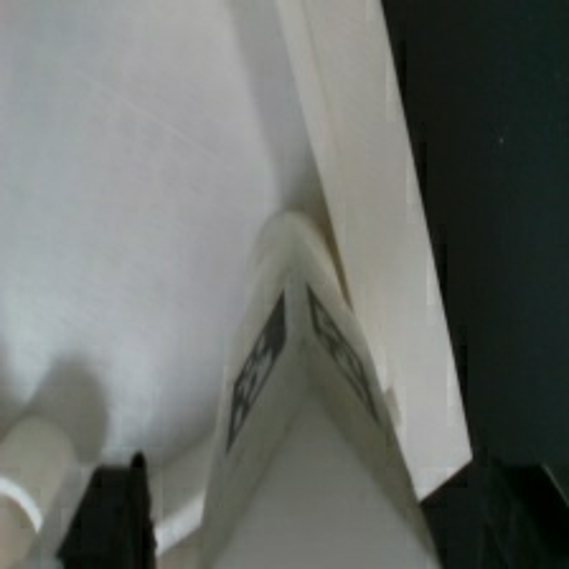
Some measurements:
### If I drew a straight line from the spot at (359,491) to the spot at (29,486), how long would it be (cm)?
Around 13.9 centimeters.

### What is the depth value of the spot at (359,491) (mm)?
Roughly 66 millimeters from the viewpoint.

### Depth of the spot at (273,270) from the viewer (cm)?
It's 12.1 centimeters away.

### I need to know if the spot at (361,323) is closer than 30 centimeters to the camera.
yes

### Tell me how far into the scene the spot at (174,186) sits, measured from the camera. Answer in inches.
Looks like 6.0 inches.

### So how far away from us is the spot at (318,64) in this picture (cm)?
Estimated at 12.0 centimeters.

